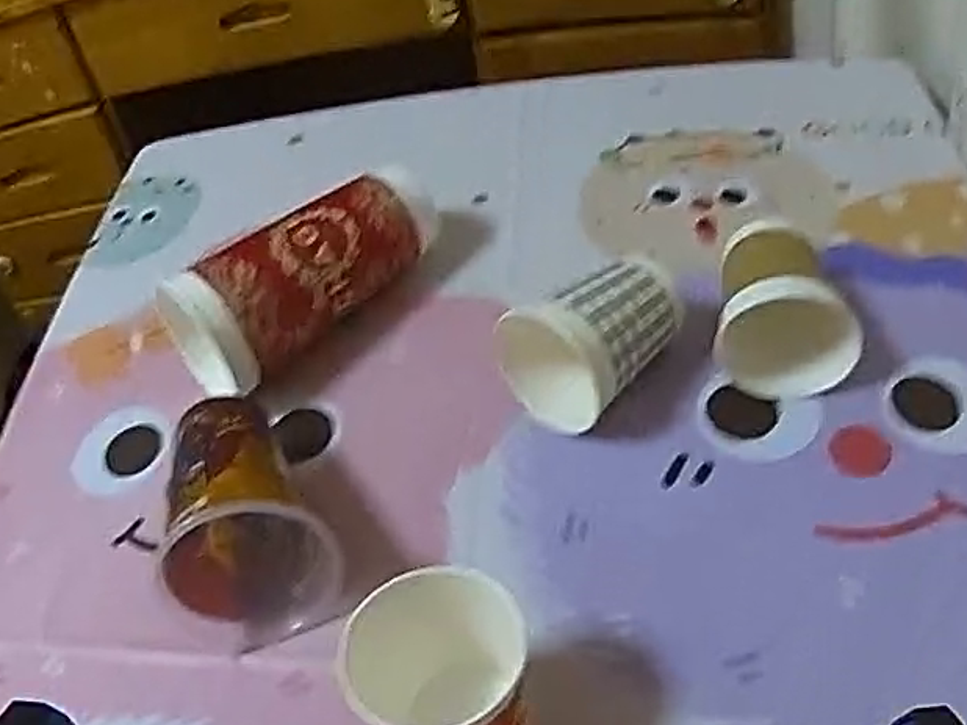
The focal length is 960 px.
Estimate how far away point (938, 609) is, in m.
0.428
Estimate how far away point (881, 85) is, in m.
0.719
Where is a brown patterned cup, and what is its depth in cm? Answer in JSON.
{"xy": [240, 522], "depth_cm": 46.9}
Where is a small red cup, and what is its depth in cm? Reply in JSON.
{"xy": [443, 670], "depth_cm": 41.5}
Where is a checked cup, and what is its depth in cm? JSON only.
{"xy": [592, 342], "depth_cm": 49.4}
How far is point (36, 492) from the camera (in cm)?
59.3
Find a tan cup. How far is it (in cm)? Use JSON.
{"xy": [780, 318], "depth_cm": 50.4}
